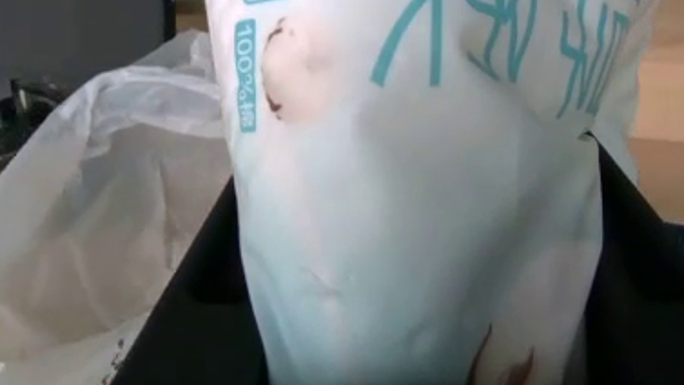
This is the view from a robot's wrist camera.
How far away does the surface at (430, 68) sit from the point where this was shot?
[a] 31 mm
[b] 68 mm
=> [b]
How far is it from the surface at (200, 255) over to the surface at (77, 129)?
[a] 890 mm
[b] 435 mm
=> [b]
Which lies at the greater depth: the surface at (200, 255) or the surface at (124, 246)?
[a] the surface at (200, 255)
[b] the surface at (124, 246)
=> [b]
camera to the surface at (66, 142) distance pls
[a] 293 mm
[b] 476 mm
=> [b]
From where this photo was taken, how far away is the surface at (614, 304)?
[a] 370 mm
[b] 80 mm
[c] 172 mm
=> [b]
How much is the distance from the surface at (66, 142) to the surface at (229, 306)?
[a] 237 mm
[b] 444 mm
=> [b]
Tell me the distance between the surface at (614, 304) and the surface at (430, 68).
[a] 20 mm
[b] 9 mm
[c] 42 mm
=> [c]
